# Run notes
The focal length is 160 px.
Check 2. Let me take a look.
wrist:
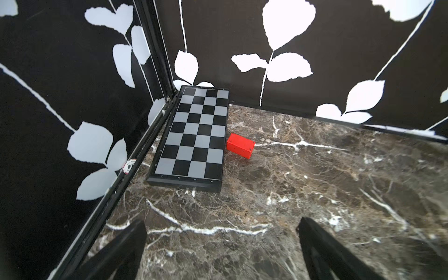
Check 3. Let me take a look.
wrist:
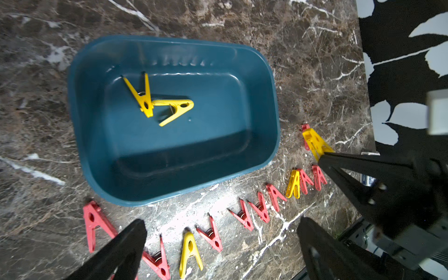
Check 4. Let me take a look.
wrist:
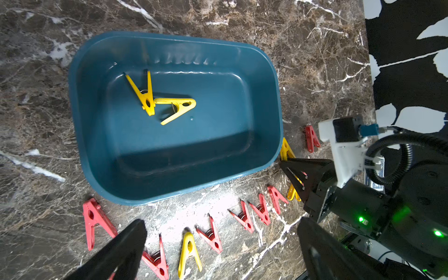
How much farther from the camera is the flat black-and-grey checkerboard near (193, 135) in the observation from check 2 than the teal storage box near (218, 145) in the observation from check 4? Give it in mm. 92 mm.
